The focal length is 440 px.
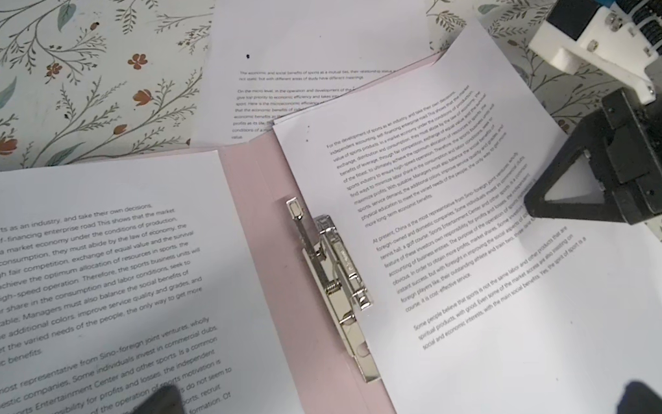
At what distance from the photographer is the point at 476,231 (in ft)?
1.073

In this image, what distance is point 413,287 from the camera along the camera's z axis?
317 mm

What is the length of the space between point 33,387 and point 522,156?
345 mm

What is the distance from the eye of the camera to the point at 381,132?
365 millimetres

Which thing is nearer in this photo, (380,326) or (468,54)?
(380,326)

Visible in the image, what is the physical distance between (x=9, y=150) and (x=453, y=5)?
408 mm

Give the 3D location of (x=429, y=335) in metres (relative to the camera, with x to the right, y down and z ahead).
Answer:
(0.070, 0.081, 0.304)

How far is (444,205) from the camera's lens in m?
0.337

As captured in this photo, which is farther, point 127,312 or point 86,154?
point 86,154

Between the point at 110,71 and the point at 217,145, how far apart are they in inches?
5.08

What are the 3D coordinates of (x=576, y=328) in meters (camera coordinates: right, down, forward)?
(0.174, 0.080, 0.296)

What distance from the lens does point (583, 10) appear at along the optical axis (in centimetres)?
24.7

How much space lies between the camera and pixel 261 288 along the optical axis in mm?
318

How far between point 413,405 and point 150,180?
0.751 feet

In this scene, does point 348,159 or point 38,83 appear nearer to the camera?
point 348,159

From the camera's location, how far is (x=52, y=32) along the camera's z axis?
44.1 centimetres

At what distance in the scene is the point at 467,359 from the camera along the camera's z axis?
0.972 ft
